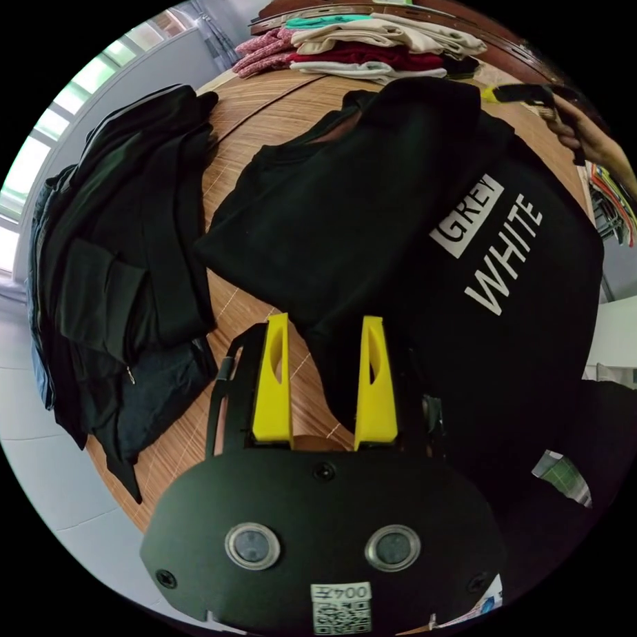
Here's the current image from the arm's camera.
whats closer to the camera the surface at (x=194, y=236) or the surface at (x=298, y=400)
The surface at (x=298, y=400).
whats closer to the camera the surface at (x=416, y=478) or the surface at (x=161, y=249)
The surface at (x=416, y=478).
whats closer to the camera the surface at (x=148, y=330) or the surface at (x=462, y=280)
The surface at (x=462, y=280).
